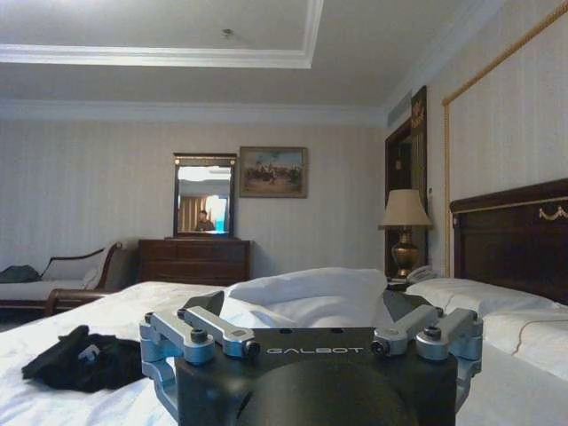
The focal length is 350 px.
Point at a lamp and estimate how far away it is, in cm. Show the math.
Location: (405, 213)
Opposite edges: (398, 190), (416, 261)
Apparent span = √((416 − 398)² + (261 − 190)²) = 73 px
True span ≈ 57.2 cm
Depth = focal length × true span / apparent span = 350 × 57.2 / 73 = 274.2 cm
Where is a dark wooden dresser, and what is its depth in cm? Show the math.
Location: (190, 261)
Opposite edges: (140, 261), (249, 261)
Apparent span = 249 − 140 = 109 px
True span ≈ 110.3 cm
Depth = focal length × true span / apparent span = 350 × 110.3 / 109 = 354.2 cm
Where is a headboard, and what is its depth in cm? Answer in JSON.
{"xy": [509, 232], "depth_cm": 179.8}
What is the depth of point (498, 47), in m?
1.99
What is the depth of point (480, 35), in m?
2.17
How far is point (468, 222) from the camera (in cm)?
219.6
